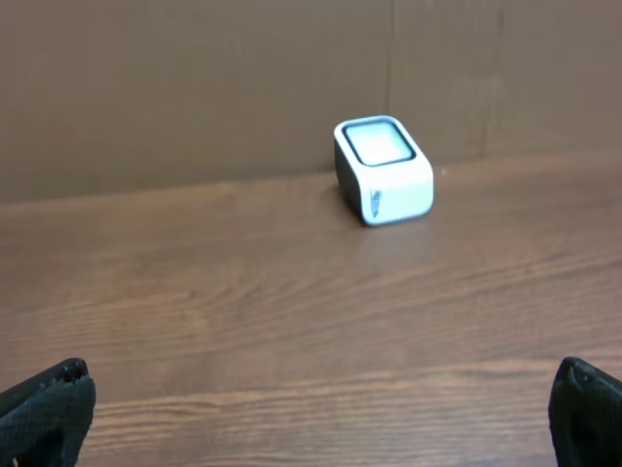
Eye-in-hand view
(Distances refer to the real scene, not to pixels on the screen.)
> What is the direct line distance between point (364, 260) and point (99, 213)? Reply in plain English.
Around 37.3 cm, point to point.
> What is the direct line distance between point (113, 166) and point (105, 367)? Reply in plain English.
Around 39.2 cm, point to point.
> What is the direct line distance between point (36, 151) and point (252, 422)? Reply in plain English.
Around 55.5 cm, point to point.
> Does the gap between the lens and point (252, 422) exceed 20 cm? Answer yes or no.
yes
> Please tell me the depth of point (113, 166) as seen from the camera. Reply in plain English.
It's roughly 63.1 cm from the lens.
> What's the distance to point (105, 367) from the camera position? Reply in plain English.
I'd say 32.9 cm.
> Would you say point (364, 260) is behind point (36, 151), depth-wise, from the camera's view? Answer yes or no.
no
